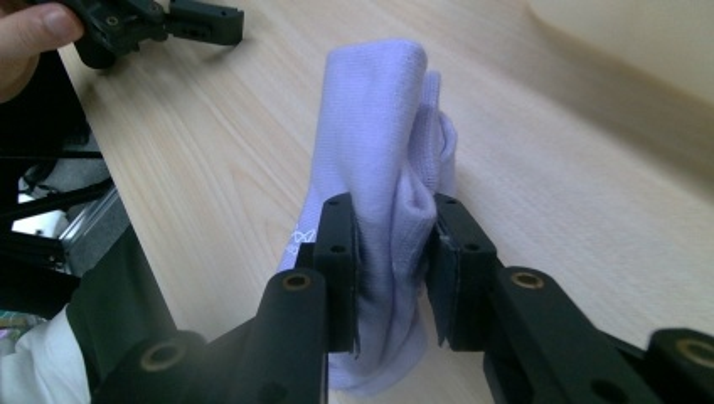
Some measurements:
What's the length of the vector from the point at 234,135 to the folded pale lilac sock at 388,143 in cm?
About 14.4 centimeters, straight-line.
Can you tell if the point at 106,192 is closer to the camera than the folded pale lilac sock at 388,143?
nope
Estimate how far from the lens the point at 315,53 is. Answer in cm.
I'd estimate 20.3 centimeters.
